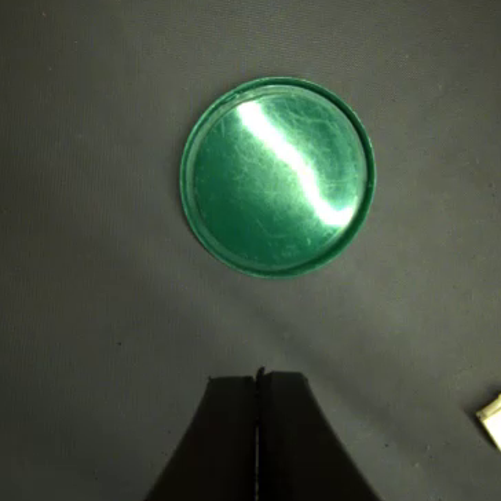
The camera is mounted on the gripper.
The span of the lid from edge to edge is 7.4 centimeters.
Looking through the camera, the lid is about 31.0 centimeters away.
